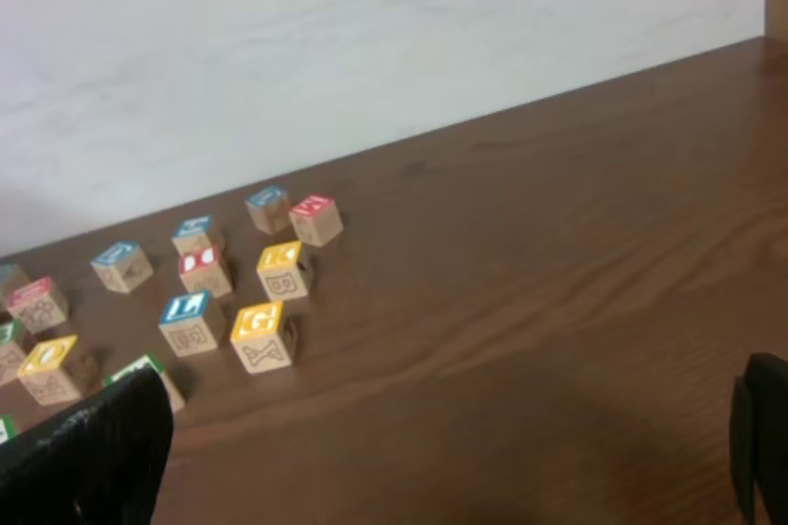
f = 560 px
Check the distance from my fingertips to the cube located at 264,333. approx. 0.273m
